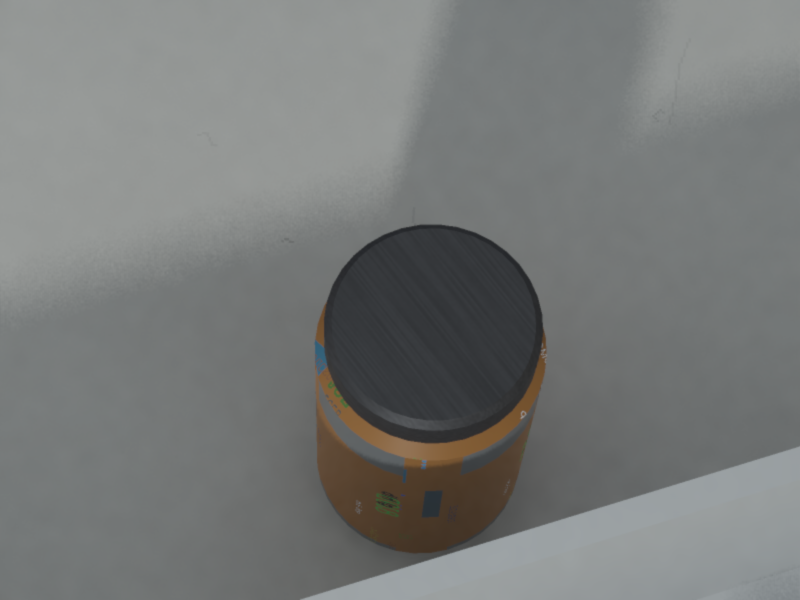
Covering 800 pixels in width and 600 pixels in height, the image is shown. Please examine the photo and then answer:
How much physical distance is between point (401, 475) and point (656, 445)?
0.122 meters

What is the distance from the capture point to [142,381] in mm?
718

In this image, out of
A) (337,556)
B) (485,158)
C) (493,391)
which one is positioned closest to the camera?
(493,391)

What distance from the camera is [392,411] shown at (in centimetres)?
58.9

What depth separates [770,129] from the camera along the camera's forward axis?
29.66 inches

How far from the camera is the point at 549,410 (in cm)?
71.8

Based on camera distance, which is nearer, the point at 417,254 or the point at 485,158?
the point at 417,254

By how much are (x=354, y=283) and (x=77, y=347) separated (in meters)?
0.150

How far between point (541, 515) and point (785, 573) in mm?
74

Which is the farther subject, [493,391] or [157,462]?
[157,462]

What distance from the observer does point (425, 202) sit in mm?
741

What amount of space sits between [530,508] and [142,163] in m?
0.165

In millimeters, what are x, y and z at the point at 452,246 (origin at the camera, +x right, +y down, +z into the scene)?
(14, -14, 605)

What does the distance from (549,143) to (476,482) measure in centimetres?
15.4

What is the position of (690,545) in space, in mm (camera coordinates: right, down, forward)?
(77, 65, 619)

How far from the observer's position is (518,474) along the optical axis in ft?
2.330

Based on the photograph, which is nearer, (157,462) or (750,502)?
(750,502)

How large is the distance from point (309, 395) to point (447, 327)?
12.8 centimetres

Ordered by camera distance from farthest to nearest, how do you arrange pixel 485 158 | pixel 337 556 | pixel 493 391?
1. pixel 485 158
2. pixel 337 556
3. pixel 493 391

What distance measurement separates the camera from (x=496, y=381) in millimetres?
593

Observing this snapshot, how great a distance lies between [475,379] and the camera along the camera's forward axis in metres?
0.593

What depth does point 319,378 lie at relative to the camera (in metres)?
0.613

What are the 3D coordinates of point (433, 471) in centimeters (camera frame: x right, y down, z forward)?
(0.9, 4.5, 61.5)
